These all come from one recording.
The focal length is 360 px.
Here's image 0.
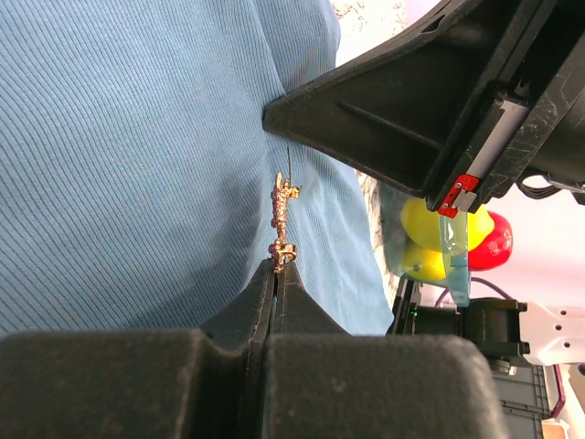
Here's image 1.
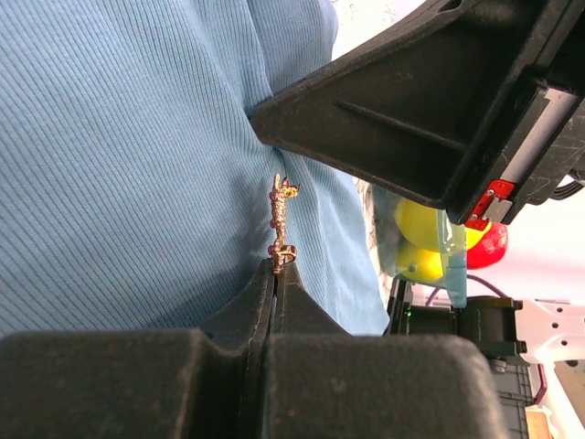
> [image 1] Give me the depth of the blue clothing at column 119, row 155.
87 mm.
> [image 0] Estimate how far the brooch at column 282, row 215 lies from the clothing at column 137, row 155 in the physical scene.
51 mm.
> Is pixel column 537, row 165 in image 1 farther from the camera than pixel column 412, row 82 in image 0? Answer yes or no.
No.
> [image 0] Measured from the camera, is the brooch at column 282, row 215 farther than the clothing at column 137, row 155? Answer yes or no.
Yes.
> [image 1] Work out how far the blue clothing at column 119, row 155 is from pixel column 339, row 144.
80 mm.
